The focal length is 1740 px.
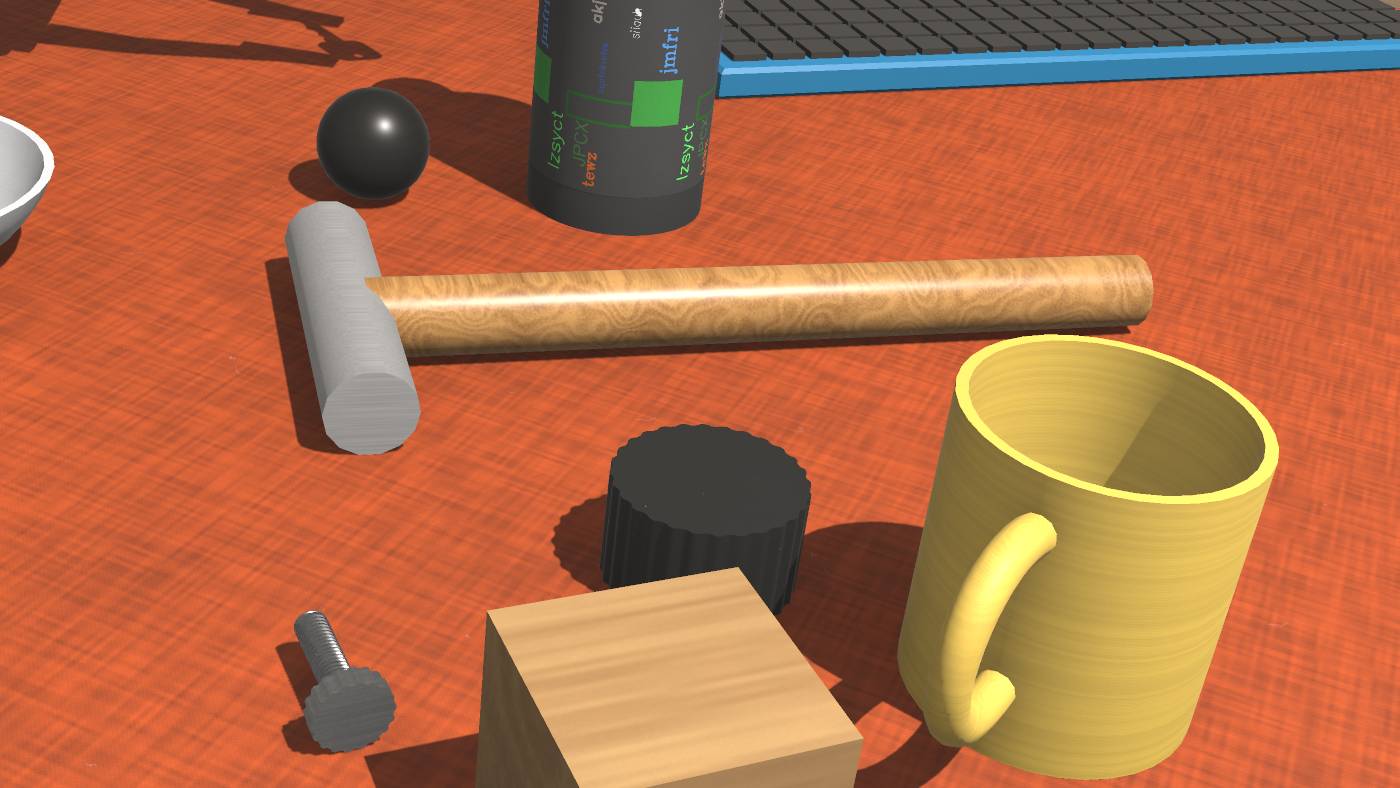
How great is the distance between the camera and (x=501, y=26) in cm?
80.4

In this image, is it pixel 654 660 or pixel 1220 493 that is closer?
pixel 654 660

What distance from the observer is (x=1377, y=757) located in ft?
1.381

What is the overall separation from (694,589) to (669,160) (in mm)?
288

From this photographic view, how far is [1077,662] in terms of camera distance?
0.385 m

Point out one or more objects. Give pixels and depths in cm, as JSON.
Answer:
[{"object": "ball", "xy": [373, 143], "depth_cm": 60.1}, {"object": "bolt", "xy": [341, 691], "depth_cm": 37.2}]

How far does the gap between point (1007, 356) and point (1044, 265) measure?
0.175m

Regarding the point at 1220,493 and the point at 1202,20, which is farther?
the point at 1202,20

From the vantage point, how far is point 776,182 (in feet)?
2.242

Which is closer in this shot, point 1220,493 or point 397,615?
point 1220,493

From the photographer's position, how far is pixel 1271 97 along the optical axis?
0.845 meters

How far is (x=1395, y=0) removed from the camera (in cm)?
418.6

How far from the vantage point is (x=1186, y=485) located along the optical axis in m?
0.425

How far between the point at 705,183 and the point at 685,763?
1.289 feet

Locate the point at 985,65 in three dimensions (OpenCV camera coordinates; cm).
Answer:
(13.1, -15.1, 80.0)

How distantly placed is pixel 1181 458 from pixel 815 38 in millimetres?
412

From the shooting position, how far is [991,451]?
37.7 centimetres

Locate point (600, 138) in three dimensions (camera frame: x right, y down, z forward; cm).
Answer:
(-3.5, -8.9, 60.7)
